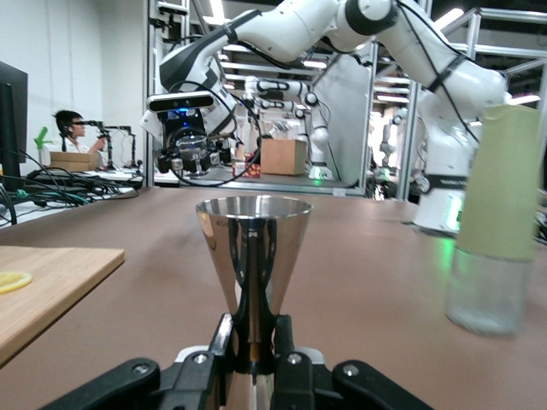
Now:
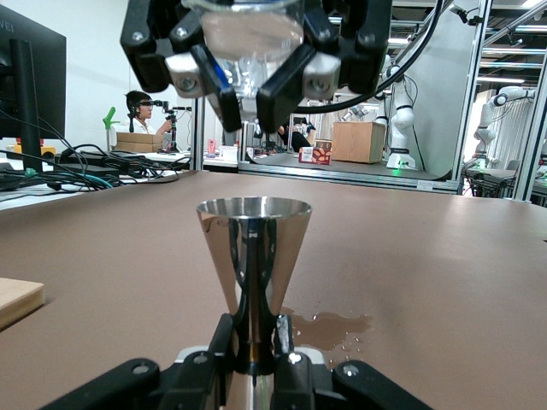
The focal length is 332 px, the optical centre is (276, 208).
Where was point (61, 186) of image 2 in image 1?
[47, 204]
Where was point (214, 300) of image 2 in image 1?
hidden
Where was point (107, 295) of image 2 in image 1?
[154, 256]
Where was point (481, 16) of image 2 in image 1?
[371, 61]
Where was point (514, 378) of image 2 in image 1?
[353, 269]
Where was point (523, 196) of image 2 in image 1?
[403, 198]
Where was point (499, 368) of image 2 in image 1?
[349, 267]
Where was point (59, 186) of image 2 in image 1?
[45, 204]
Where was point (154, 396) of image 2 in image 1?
on the gripper
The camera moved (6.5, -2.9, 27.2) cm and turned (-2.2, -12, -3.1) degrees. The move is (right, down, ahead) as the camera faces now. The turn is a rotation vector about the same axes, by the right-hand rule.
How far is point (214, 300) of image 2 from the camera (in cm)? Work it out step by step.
Same point in image 1: hidden, so can't triangulate
Depth by eye ≈ 29.9 cm
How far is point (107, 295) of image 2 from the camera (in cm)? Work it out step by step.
Same point in image 1: (154, 256)
Lens distortion: small
Corrected for the turn = (154, 256) rotated by (2.2, 12, 3.1) degrees = (227, 236)
Parallax in x = 227 − 107 = 120 px
Pixels from centre = 227 − 276 = -49 px
Depth = (focal length × move right − pixels from centre × move ahead) ÷ parallax = (332 × 6.5 − (-49) × 27.2) ÷ 120 = (2158 − (-1332.8)) ÷ 120 = 3490.8 ÷ 120 = 29.1 cm
